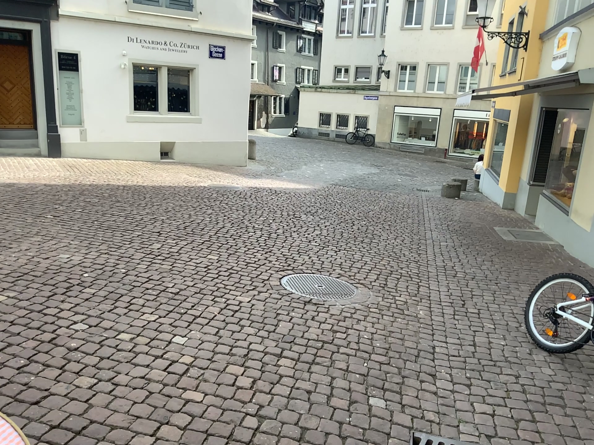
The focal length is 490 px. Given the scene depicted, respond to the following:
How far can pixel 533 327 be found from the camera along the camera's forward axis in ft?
12.3

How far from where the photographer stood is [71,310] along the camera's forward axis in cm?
335

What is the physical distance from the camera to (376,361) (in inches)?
126

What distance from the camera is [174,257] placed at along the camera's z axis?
15.7 ft

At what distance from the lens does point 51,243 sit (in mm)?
4770

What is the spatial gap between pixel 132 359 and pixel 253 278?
1758mm

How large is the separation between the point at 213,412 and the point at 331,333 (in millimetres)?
1286

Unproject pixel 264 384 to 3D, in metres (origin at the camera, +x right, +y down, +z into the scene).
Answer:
(-0.15, 0.90, 2.73)

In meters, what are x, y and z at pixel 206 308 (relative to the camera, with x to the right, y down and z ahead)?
(-0.64, 0.64, 3.68)

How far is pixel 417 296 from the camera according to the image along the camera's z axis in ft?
15.1

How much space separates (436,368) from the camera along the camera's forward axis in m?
3.22

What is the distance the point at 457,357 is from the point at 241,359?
4.98ft

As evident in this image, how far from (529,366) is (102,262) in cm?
352

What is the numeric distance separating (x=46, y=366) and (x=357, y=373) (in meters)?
1.76

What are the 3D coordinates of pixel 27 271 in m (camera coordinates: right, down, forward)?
(-2.12, 0.39, 3.96)

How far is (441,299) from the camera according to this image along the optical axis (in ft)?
15.1

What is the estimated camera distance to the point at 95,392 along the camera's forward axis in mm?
2482

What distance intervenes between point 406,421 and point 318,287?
195 centimetres
